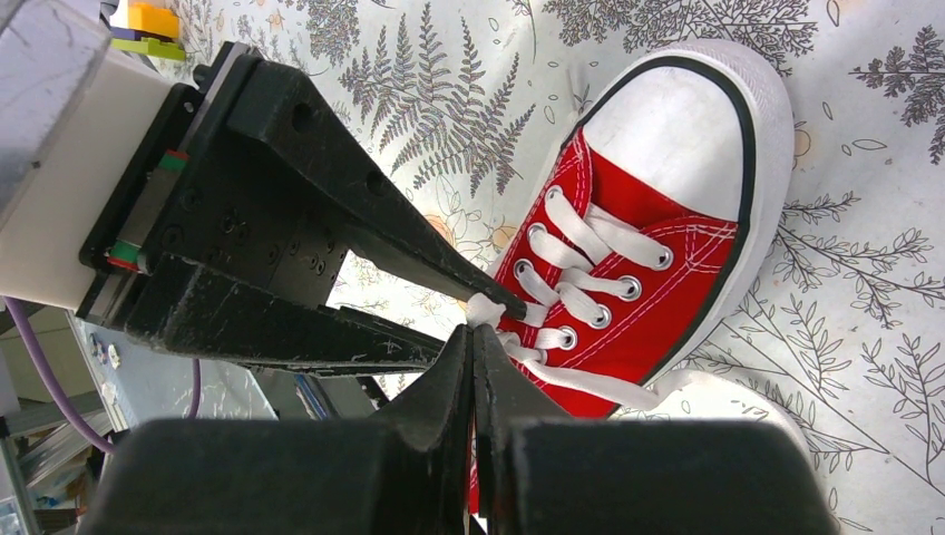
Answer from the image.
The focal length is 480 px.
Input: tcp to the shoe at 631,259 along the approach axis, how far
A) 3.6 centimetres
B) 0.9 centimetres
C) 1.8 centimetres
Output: A)
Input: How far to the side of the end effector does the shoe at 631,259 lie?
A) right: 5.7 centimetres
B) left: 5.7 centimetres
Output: A)
